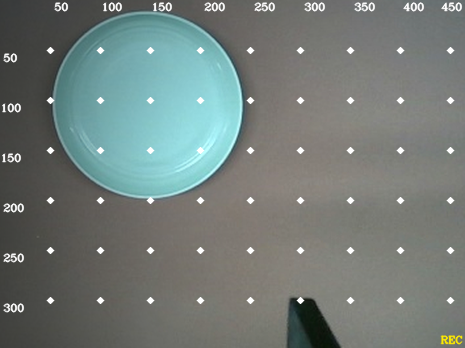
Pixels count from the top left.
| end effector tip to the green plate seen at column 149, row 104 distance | 15.6 in |
